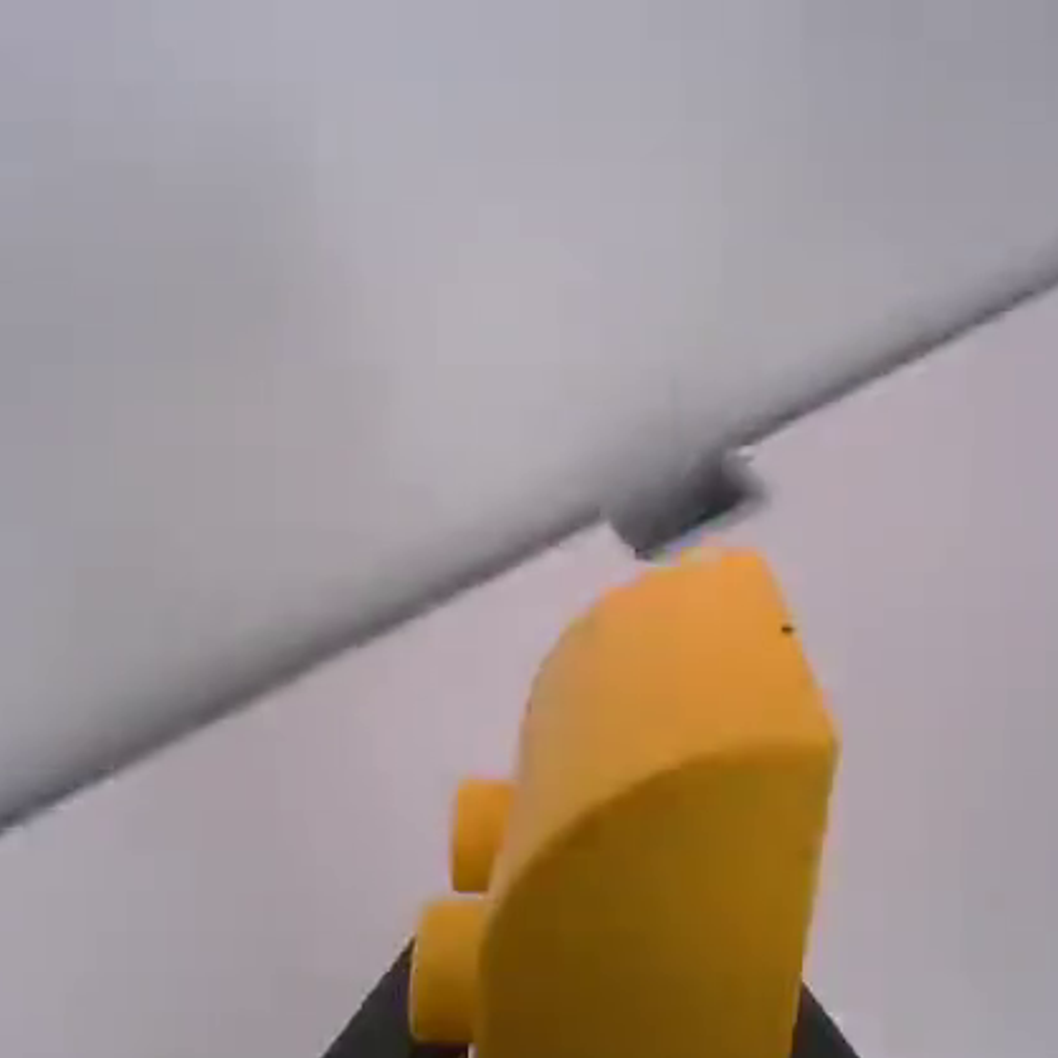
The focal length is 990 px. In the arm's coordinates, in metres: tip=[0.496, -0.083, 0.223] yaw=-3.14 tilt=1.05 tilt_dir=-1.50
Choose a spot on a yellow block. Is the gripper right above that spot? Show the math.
Yellow block: at (639, 940)
Where the gripper would land: (586, 975)
Error right in the image ~ 0.008 m
Error up in the image ~ -0.008 m, after correcting for the viewing angle (in raw pixels, the point is above the landing spot)
Image right, in the arm's axes = (cos(yaw), sin(yaw)) = (cos(-3.14), sin(-3.14)) = (-1.000, -0.002)
Image up, in the arm's axes = (-sin(yaw), cos(yaw)) = (0.002, -1.000)
Move = error right * image right + error up * image up = 0.008 * (-1.000, -0.002) + (-0.008) * (0.002, -1.000) = (-0.008, 0.008) m
Target = tip + move = (0.496, -0.083) + (-0.008, 0.008) = (0.488, -0.075) m
Length of the move = sqrt((-0.008)**2 + 0.008**2) = 0.011 m
Lined up (within 0.02 m)? 0.011 < 0.02, so yes
